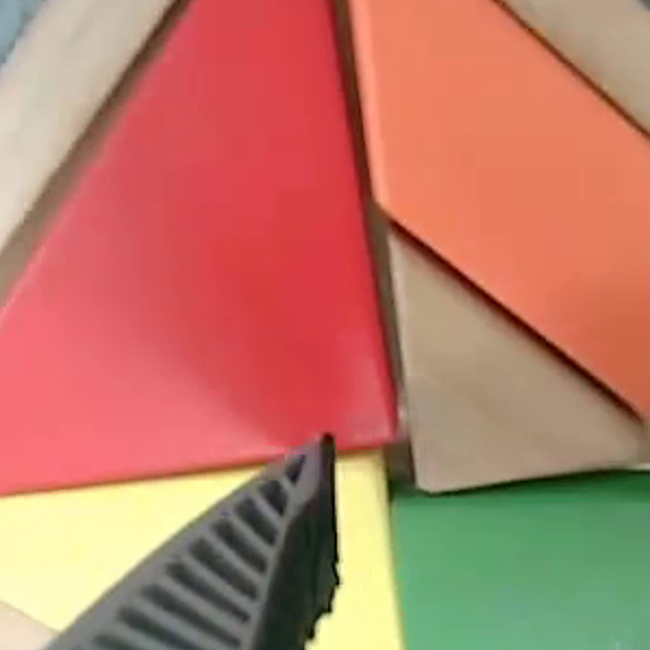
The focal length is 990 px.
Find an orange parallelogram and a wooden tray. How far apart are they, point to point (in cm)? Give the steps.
Orange parallelogram: pixel (507, 146), depth ≈ 10.2 cm
Wooden tray: pixel (9, 146), depth ≈ 10.5 cm
Gap in the image plane ≈ 5.2 cm
Depth gap = 10.5 − 10.2 = 0.3 cm
Total distance = √(gap in the image plane² + depth gap²) = √(5.2² + 0.3²) = 5.2 cm
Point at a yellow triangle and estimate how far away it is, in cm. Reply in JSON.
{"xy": [88, 540], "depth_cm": 12.5}
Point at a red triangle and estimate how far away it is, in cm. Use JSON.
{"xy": [183, 255], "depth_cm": 10.8}
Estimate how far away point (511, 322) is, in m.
0.11
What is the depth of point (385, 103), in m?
0.10
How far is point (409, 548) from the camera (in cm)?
12.3
